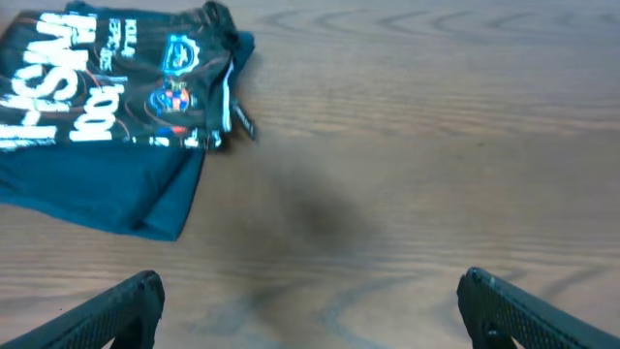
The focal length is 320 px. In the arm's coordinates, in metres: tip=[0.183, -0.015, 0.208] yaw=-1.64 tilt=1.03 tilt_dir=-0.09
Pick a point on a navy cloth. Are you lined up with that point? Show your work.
Navy cloth: pixel (117, 188)
Spot straight below the gripper: (298, 345)
Error right in the image: about -0.167 m
Error up in the image: about 0.117 m
Image right, in the arm's axes = (cos(yaw), sin(yaw)) = (cos(-1.64), sin(-1.64)) = (-0.069, -0.998)
Image up, in the arm's axes = (-sin(yaw), cos(yaw)) = (0.998, -0.069)
Move = error right * image right + error up * image up = -0.167 * (-0.069, -0.998) + 0.117 * (0.998, -0.069) = (0.128, 0.159) m
Target = tip + move = (0.183, -0.015) + (0.128, 0.159) = (0.311, 0.144) m
Distance to move = sqrt(0.128^2 + 0.159^2) = 0.204 m
Lined up (within 0.02 m)? 0.204 >= 0.02, so no
